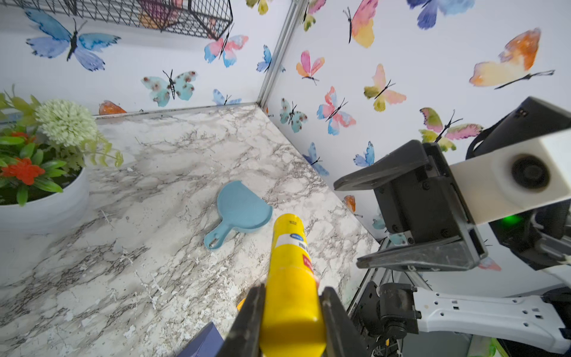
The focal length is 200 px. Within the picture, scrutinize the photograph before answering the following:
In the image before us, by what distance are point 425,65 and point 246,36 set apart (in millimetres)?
509

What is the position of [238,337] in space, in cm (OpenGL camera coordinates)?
(-1.6, -4.6, -6.3)

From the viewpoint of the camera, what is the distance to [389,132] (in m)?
0.605

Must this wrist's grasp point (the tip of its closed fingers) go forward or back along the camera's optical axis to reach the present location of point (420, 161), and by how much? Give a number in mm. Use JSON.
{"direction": "forward", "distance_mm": 63}

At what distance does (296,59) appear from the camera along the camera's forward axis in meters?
0.712

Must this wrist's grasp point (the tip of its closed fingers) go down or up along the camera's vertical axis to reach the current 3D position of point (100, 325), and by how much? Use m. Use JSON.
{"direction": "down", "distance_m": 0.153}

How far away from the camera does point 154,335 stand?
32.3 cm

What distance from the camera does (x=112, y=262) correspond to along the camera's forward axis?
35.0 centimetres

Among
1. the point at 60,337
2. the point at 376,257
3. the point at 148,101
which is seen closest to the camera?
the point at 376,257

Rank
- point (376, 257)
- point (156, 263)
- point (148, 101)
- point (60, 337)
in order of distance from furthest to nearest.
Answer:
point (148, 101) > point (156, 263) > point (60, 337) > point (376, 257)

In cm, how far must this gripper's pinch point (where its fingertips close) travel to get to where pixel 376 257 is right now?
11.4

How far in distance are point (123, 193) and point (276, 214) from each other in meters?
0.353

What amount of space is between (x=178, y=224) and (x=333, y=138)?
55.0 centimetres

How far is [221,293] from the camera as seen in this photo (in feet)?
1.308

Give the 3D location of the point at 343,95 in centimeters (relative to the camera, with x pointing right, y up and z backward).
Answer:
(18.1, 26.3, -65.3)

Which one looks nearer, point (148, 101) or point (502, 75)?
point (502, 75)

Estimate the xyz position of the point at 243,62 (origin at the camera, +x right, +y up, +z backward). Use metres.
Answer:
(-0.152, 0.382, -0.680)

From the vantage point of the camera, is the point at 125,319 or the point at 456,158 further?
the point at 456,158

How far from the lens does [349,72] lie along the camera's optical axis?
0.617 m

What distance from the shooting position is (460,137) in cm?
50.6

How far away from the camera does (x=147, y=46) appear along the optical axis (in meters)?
0.473

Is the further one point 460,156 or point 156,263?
point 460,156

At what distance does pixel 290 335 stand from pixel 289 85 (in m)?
0.801

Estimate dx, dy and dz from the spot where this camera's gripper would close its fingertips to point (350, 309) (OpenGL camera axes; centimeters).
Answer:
(15.6, -24.9, -40.6)

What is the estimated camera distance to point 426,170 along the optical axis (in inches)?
6.57

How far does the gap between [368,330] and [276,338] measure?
482mm

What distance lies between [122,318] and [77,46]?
490 mm
